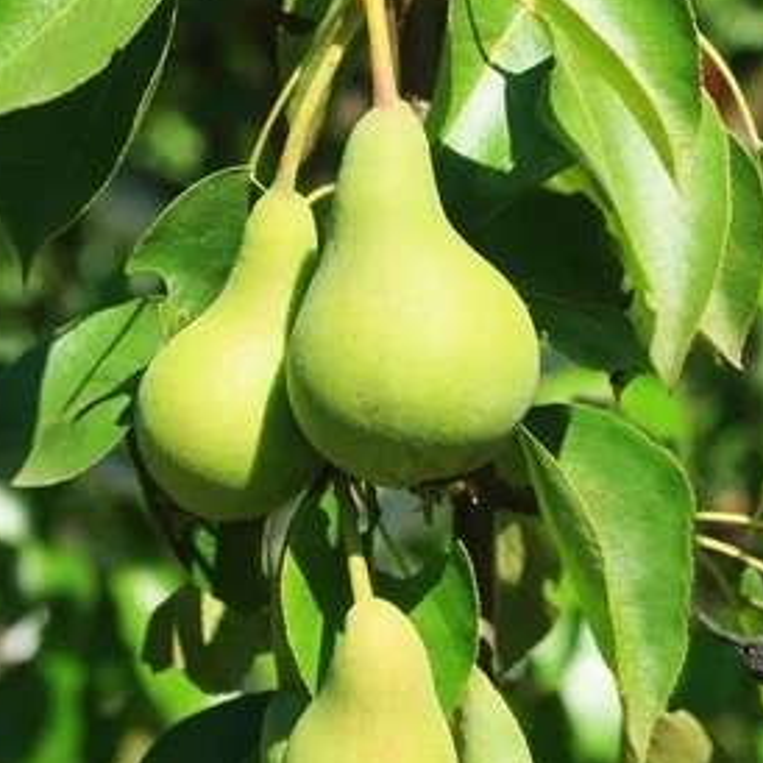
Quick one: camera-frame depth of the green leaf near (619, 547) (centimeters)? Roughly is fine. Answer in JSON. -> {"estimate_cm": 91}
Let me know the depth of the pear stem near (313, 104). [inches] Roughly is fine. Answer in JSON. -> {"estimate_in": 36}
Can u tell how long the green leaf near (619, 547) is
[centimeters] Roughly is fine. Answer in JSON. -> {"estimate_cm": 9}
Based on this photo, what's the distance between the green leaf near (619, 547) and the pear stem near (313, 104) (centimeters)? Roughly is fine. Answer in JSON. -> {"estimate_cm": 14}
